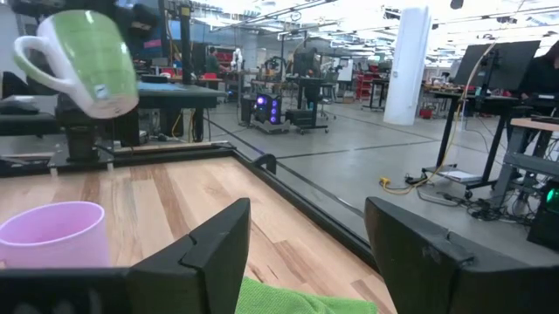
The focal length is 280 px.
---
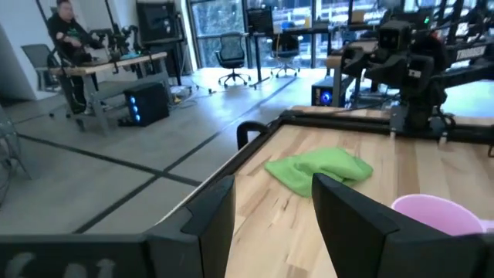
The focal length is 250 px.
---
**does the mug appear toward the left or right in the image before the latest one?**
left

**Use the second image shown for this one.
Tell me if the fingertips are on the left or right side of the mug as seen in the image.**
left

